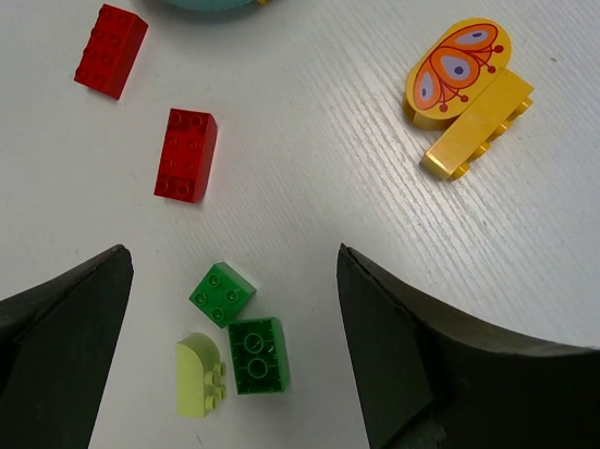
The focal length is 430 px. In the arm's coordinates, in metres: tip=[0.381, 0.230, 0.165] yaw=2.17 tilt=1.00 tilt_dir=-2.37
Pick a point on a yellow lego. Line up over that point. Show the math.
Yellow lego: at (478, 126)
Spot straight below the gripper: (300, 251)
Error right in the picture: about 0.106 m
Error up in the picture: about 0.070 m
Picture right, in the arm's axes = (cos(yaw), sin(yaw)) = (cos(2.17), sin(2.17)) = (-0.564, 0.826)
Picture up, in the arm's axes = (-sin(yaw), cos(yaw)) = (-0.826, -0.564)
Move = error right * picture right + error up * picture up = 0.106 * (-0.564, 0.826) + 0.070 * (-0.826, -0.564) = (-0.118, 0.048) m
Goal = tip + move = (0.381, 0.230) + (-0.118, 0.048) = (0.263, 0.278) m
Length of the move = sqrt((-0.118)^2 + 0.048^2) = 0.127 m
Already lined up (within 0.02 m)? 0.127 >= 0.02, so no
